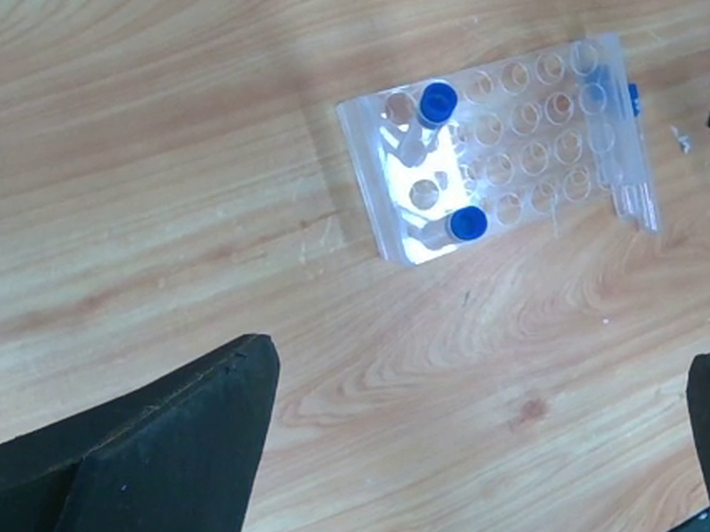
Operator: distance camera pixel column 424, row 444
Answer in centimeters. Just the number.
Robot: 37
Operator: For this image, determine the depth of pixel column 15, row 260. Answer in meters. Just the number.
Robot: 0.31
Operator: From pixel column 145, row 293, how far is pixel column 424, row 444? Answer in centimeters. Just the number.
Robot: 15
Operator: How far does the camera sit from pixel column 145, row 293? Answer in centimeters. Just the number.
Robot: 32
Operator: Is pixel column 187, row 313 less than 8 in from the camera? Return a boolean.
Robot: False
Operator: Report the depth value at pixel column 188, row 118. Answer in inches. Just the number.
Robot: 13
